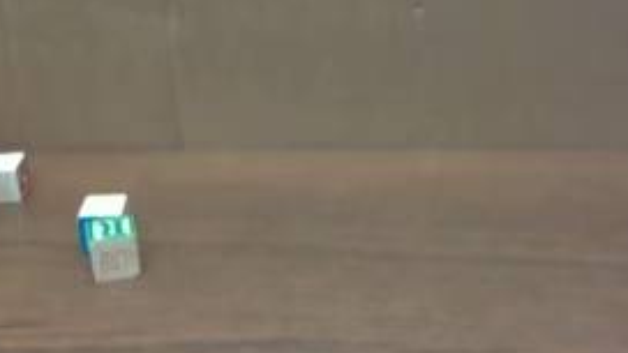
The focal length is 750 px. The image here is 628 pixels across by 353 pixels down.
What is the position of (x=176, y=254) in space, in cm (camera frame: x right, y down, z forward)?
(-9.1, 5.2, 48.7)

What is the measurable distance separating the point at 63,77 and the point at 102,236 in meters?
0.233

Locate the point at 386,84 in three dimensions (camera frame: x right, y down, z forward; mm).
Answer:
(54, -73, 616)

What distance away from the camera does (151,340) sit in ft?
1.330

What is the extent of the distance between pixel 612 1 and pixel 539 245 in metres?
0.202

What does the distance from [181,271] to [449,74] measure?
27.2 cm

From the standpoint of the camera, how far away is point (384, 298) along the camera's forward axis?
44.5cm

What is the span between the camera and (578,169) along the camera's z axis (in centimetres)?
59.5

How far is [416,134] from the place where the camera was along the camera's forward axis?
0.634 m

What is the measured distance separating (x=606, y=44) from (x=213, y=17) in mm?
292

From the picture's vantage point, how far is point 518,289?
45.3 cm

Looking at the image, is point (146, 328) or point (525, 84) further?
point (525, 84)

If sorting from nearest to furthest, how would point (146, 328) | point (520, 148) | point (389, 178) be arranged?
point (146, 328) → point (389, 178) → point (520, 148)

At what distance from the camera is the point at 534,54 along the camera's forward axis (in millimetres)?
600

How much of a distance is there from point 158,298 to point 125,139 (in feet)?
0.811

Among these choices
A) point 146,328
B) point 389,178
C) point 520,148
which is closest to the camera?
point 146,328

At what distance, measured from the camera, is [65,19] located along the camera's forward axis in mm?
604

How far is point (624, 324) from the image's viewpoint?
424 millimetres

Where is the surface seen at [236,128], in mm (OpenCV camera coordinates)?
(-68, -41, 641)

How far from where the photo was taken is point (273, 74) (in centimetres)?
61.8

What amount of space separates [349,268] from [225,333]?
0.318 ft

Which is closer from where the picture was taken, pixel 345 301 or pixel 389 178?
pixel 345 301

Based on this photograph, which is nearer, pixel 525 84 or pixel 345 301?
pixel 345 301
